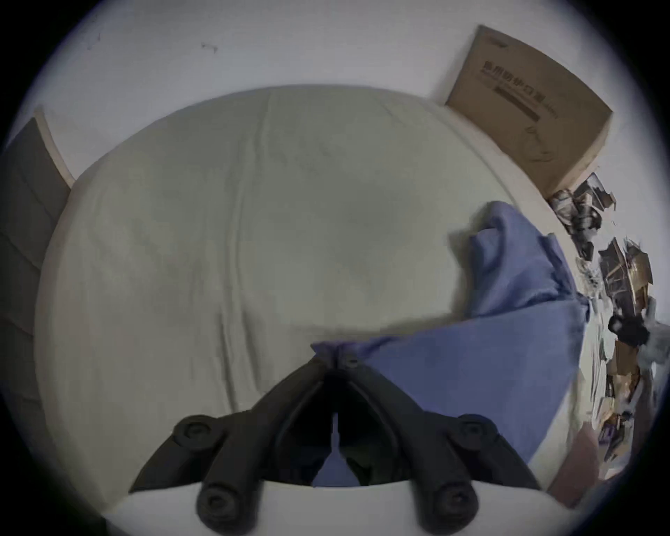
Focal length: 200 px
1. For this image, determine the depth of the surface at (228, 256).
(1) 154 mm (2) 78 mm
1
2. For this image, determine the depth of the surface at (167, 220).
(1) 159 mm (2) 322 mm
1
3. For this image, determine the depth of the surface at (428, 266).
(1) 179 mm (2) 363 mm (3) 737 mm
1
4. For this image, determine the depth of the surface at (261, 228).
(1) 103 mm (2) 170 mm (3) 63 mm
2
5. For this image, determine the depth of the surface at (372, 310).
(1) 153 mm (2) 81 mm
1
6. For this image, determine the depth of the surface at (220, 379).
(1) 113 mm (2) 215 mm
1
